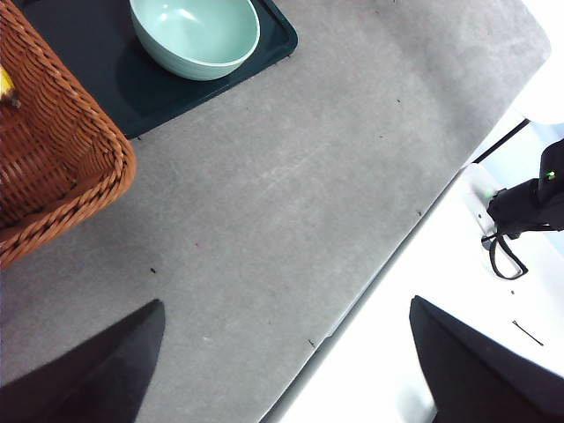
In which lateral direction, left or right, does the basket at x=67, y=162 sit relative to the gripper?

Left

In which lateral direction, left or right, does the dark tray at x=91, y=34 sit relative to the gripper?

Left

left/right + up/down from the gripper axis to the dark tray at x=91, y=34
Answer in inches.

Left by 7.3 in, up by 3.7 in

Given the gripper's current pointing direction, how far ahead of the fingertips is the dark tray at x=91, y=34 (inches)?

12.0 in

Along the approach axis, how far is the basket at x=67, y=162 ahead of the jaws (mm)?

208 mm

